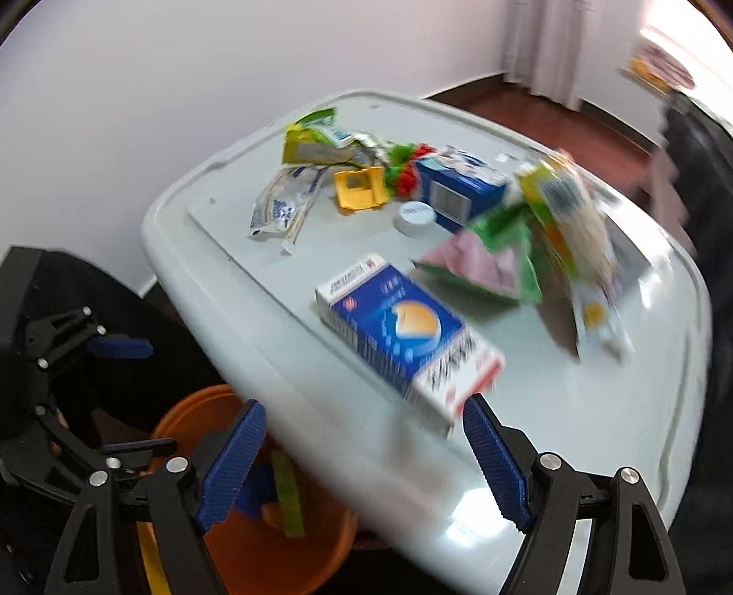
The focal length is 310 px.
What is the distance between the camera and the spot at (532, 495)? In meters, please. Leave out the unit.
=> 0.060
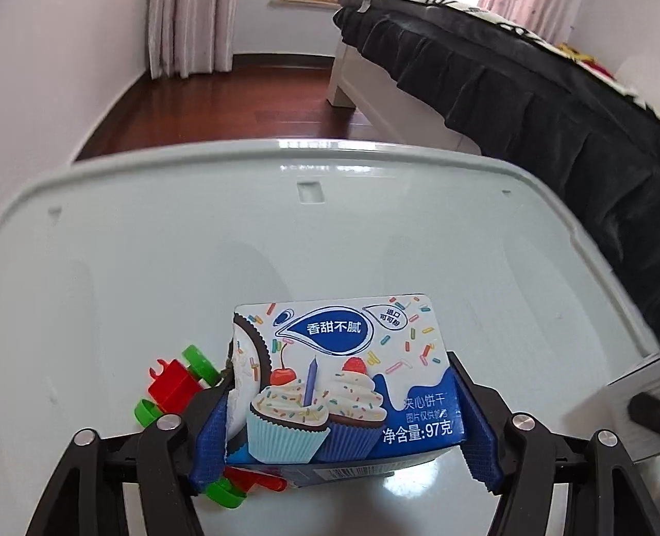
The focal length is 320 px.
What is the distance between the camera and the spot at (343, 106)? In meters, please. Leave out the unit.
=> 1.296
